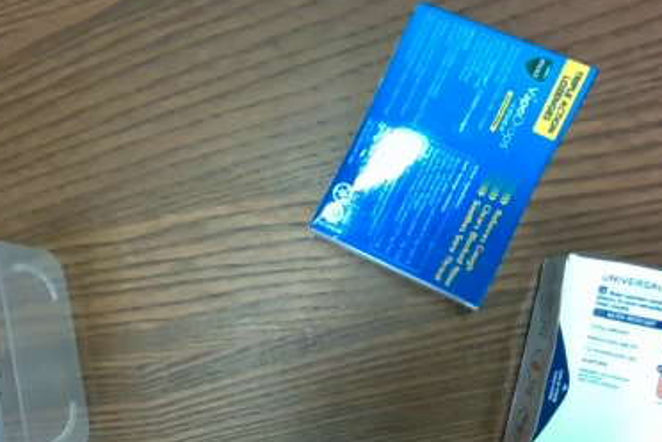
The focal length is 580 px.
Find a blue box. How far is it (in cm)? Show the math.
Position in the image: (479, 97)
Opposite edges: (395, 269), (509, 36)
Size in pixels = sqrt((509 - 395)^2 + (269 - 36)^2) = 259 px
Real size ≈ 11.1 cm
Depth = focal length * real size / size in pixels = 580 * 11.1 / 259 = 24.9 cm
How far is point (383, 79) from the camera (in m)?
0.255
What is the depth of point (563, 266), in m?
0.237
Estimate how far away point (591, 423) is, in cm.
23.3
